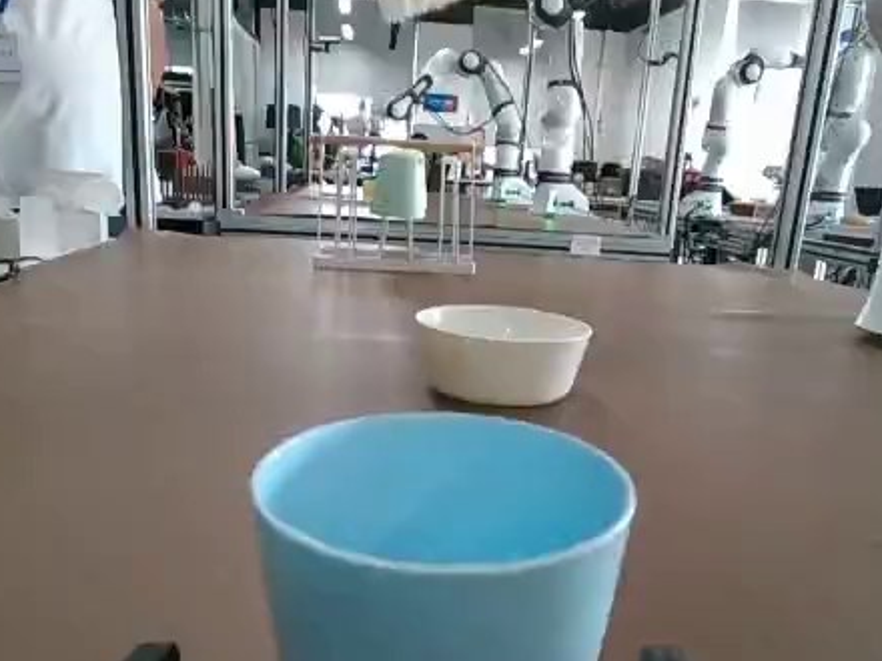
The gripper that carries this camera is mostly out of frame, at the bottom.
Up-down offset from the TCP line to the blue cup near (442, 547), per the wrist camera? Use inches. up by 0.4 inches
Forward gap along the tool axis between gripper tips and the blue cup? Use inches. 1.6 inches
